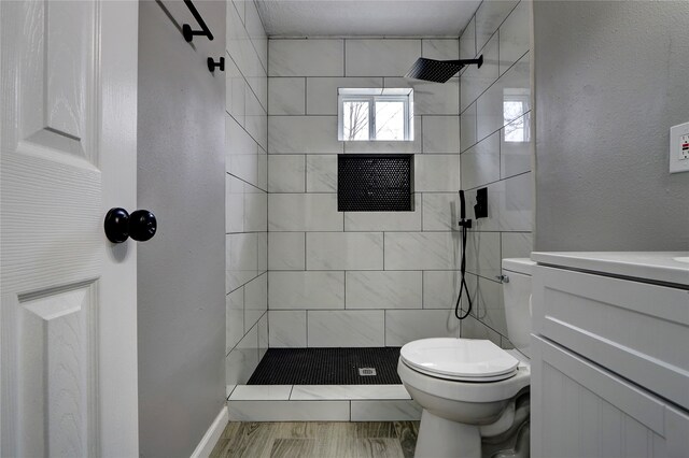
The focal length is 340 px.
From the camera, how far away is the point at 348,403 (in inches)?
69.1

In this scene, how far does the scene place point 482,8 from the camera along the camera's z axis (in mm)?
2146

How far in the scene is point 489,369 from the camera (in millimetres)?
1229

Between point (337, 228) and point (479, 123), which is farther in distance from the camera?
point (337, 228)

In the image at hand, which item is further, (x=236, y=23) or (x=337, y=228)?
(x=337, y=228)

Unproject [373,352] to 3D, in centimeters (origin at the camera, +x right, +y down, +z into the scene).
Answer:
(21, 90, 246)

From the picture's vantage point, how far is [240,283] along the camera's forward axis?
184 centimetres

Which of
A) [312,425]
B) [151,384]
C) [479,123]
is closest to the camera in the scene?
[151,384]

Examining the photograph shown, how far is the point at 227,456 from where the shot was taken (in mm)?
1479

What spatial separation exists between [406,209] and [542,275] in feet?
5.94

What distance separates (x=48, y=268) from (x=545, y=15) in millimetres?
1868

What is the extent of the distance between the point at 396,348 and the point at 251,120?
6.17 ft

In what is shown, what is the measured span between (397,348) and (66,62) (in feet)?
8.05

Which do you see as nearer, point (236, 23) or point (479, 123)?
point (236, 23)

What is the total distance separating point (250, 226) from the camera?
2068 mm

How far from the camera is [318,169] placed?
8.41 feet

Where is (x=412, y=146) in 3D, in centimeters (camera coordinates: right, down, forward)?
(52, -62, 257)

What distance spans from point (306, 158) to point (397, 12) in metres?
1.17

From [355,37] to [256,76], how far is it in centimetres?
87

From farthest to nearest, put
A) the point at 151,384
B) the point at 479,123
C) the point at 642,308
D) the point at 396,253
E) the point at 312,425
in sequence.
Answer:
the point at 396,253, the point at 479,123, the point at 312,425, the point at 151,384, the point at 642,308

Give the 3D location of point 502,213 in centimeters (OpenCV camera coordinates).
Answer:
(87, -9, 187)

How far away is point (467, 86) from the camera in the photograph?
237 cm

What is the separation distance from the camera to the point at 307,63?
8.43 feet
